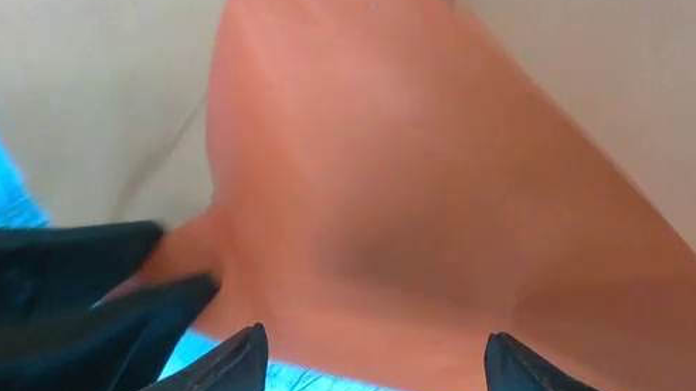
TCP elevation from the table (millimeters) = 61
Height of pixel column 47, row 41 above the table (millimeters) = 0
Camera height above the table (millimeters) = 187
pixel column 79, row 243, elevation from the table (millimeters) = 46
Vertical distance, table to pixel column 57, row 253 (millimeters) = 54
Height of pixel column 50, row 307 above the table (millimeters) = 52
